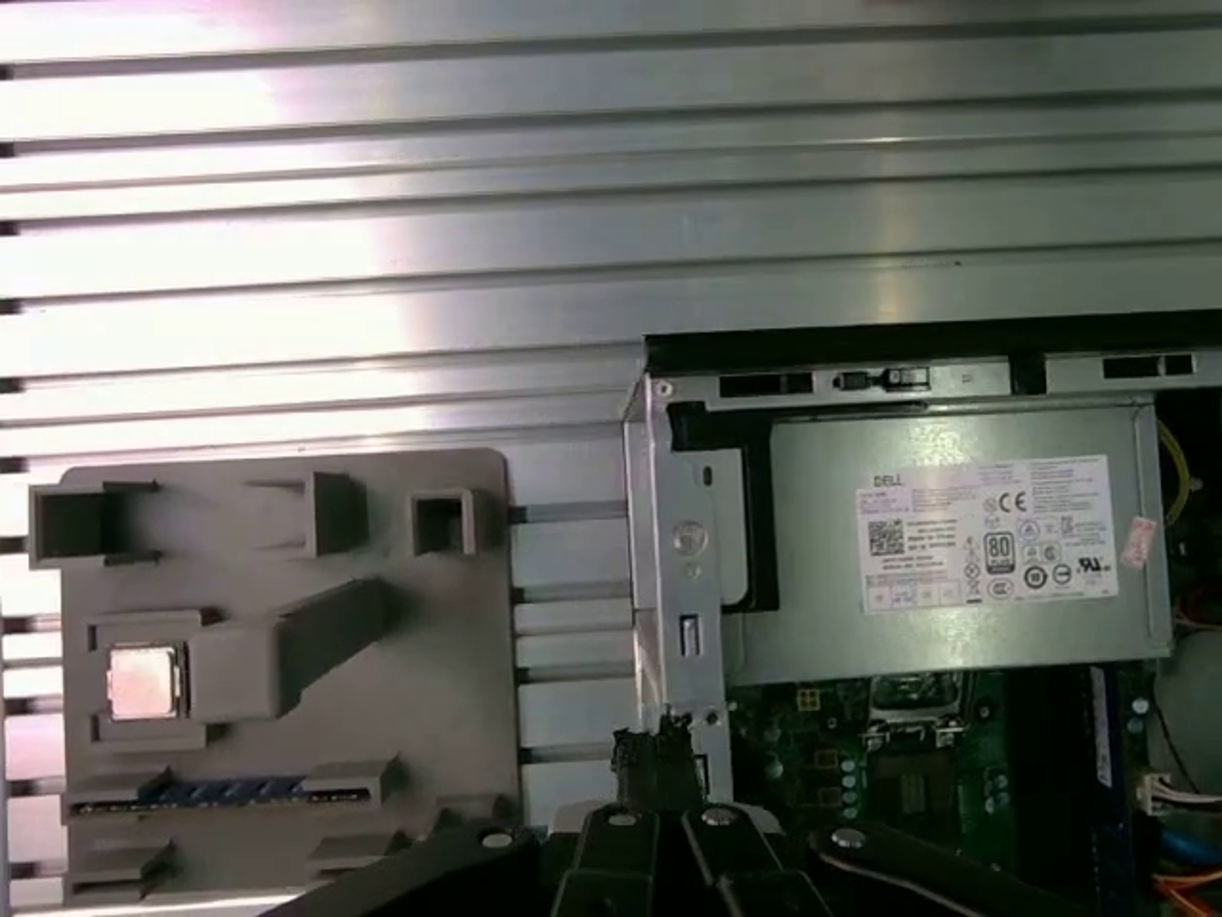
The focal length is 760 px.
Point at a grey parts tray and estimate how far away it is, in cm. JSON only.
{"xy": [291, 635], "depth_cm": 24.5}
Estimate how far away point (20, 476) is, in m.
0.374
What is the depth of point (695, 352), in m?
0.211
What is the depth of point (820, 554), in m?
0.222
